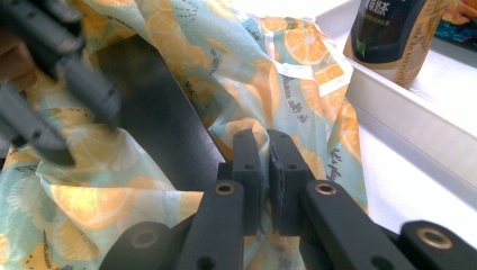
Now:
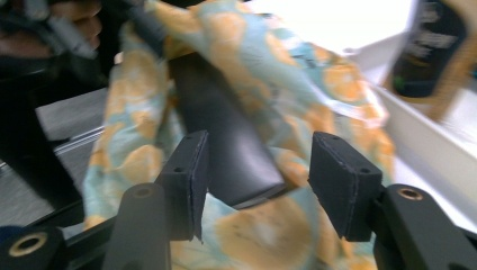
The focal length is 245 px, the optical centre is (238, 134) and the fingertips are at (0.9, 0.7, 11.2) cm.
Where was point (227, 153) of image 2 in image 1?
[175, 147]
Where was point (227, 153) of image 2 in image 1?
[175, 147]
